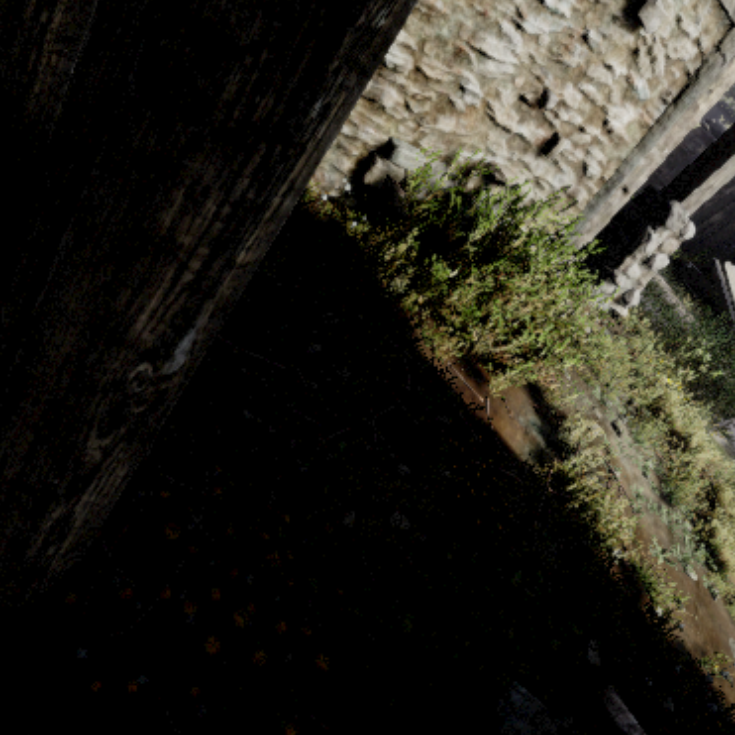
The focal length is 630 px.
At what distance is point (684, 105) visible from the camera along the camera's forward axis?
206 inches

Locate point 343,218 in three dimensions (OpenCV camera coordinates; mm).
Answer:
(-162, -1008, 4233)

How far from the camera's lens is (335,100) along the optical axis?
1025 millimetres

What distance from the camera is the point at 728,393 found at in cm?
761

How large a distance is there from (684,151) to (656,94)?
1431 centimetres

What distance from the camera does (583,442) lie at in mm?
4295

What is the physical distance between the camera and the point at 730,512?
214 inches

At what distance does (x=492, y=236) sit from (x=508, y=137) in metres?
0.84

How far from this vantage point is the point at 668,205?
6432 mm

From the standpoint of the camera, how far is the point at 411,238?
435 centimetres

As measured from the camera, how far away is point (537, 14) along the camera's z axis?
3.98 metres

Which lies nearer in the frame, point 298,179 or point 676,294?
point 298,179

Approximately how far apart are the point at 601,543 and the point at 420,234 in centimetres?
241

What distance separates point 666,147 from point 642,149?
213 mm

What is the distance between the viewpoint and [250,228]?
113 cm

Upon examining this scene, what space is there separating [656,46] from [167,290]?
4.88 m

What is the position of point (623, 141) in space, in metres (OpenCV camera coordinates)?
(2.16, -1.92, 5.34)

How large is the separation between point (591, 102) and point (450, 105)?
4.30ft

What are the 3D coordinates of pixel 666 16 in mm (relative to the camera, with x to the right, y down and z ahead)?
(2138, -2518, 4490)
